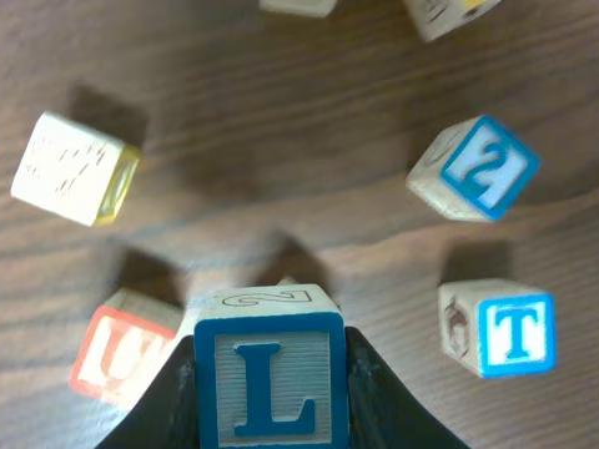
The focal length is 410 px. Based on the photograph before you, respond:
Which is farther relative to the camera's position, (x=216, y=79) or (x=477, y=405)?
(x=477, y=405)

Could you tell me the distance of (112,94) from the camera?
0.162 metres

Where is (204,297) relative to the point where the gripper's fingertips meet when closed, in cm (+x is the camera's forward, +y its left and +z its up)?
(7.7, 3.2, 0.3)

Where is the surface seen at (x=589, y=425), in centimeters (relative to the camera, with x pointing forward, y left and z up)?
(20.5, -13.7, -9.6)

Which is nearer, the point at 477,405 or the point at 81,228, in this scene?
the point at 81,228

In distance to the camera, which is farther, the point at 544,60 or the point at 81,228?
the point at 544,60

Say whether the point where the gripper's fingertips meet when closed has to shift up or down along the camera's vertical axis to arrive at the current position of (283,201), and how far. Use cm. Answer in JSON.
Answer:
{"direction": "up", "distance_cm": 4.4}

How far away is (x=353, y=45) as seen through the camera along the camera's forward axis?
178 millimetres

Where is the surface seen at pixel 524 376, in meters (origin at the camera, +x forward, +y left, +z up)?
(0.198, -0.104, -0.071)

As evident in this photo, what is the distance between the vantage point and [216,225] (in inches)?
6.73

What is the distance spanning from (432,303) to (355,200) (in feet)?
0.194

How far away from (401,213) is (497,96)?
0.069 m

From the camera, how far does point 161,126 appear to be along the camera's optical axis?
16.5cm

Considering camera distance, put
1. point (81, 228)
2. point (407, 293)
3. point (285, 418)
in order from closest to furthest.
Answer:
point (285, 418)
point (81, 228)
point (407, 293)

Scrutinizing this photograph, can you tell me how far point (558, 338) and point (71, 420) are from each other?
0.223 m

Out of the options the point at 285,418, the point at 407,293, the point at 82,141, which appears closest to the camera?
the point at 285,418

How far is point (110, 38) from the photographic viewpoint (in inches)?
6.32

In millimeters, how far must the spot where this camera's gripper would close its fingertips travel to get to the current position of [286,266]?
84

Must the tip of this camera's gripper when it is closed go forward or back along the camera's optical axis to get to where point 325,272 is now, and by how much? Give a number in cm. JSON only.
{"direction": "forward", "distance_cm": 8.5}

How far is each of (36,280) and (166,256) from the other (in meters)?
0.055

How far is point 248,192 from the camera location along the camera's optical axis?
6.80 inches

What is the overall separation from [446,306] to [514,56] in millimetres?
116

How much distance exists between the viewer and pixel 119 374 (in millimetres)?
137

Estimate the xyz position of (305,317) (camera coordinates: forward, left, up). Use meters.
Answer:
(0.077, -0.001, -0.018)

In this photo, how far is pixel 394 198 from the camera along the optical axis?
0.603ft

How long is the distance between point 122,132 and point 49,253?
59 millimetres

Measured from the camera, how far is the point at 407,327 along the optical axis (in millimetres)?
187
